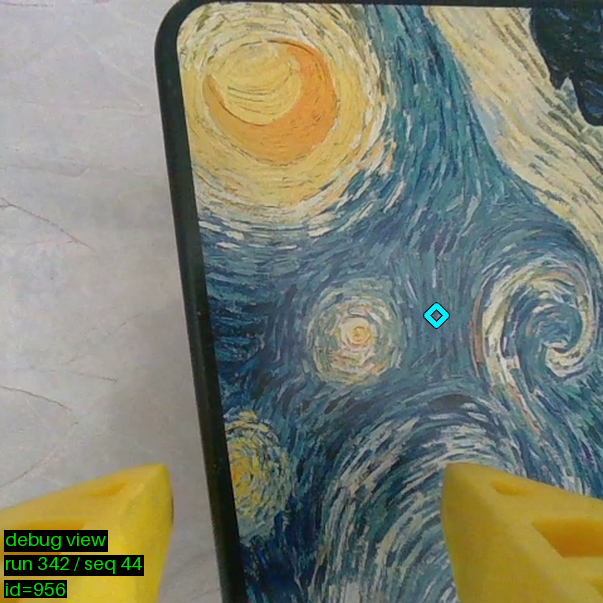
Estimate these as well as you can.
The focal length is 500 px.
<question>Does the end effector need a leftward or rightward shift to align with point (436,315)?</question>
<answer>Confirmed: right.</answer>
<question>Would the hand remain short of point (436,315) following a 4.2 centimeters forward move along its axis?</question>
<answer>no</answer>
